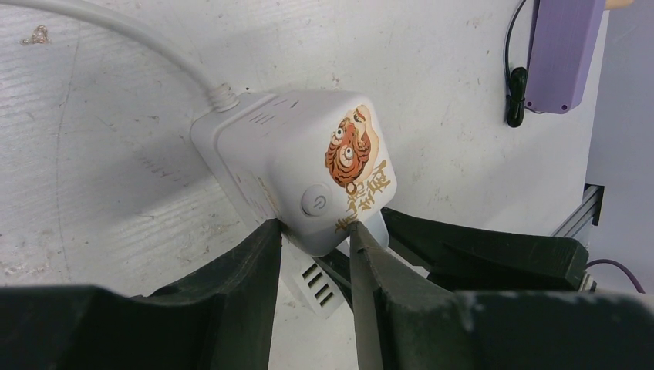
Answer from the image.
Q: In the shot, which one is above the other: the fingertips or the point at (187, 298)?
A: The fingertips.
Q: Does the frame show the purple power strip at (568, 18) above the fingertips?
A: Yes.
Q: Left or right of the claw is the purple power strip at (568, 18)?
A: Right.
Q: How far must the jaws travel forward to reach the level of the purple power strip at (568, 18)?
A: ~26.9 cm.
